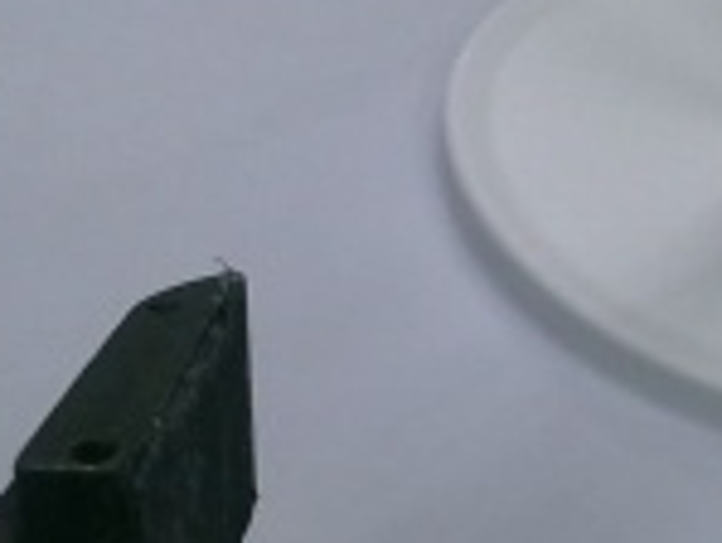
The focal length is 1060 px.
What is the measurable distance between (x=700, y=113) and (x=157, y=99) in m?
0.16

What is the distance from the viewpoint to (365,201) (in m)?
0.28

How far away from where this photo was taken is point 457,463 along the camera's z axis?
218 millimetres

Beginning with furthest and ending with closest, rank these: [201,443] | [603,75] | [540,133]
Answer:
1. [603,75]
2. [540,133]
3. [201,443]

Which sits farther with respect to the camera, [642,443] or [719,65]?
[719,65]

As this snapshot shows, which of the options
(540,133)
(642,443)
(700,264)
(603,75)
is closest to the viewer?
(642,443)

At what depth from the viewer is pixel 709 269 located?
25.7 centimetres

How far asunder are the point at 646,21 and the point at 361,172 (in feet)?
0.39

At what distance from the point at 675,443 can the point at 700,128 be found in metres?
0.11

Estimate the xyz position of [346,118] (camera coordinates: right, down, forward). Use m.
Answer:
(-0.004, -0.043, 0.300)

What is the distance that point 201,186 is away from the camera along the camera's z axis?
27.7 centimetres

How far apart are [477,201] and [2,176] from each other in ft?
0.40

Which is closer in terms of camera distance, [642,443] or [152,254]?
[642,443]

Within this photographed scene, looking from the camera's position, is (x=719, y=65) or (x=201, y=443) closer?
(x=201, y=443)

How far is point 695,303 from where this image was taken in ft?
0.80

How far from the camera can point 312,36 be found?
330 mm

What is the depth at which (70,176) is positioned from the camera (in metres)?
0.28

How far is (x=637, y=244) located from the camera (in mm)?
260

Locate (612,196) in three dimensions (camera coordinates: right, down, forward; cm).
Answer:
(6.7, -2.0, 27.5)

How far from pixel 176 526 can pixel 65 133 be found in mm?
231

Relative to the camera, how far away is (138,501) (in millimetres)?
71

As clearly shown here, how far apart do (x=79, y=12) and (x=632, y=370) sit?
0.688ft

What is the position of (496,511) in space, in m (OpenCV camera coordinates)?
(0.027, 0.048, 0.210)
